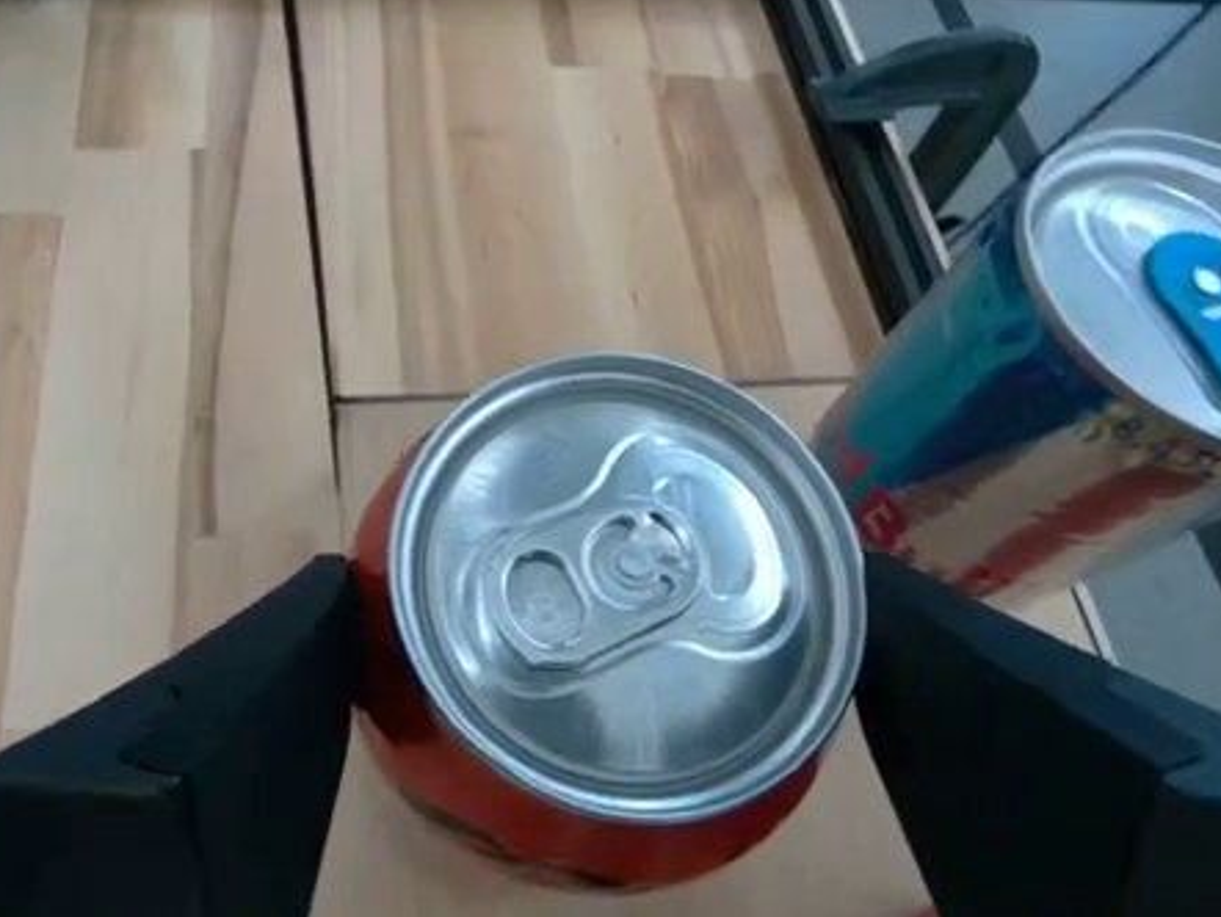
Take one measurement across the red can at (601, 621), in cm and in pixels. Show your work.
Actual size ≈ 5.4 cm
Opposite edges: (366, 630), (862, 612)
Apparent size = sqrt((862 - 366)^2 + (630 - 612)^2) = 496 px
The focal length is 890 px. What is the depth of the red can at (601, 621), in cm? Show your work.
Depth = focal length * actual size / apparent size = 890 * 5.4 / 496 = 9.7 cm
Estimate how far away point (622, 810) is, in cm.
8.7
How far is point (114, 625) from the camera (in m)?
0.250
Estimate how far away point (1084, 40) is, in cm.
188.0
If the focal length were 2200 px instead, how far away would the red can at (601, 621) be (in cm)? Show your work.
Depth = focal length * actual size / apparent size = 2200 * 5.4 / 496 = 24.0 cm
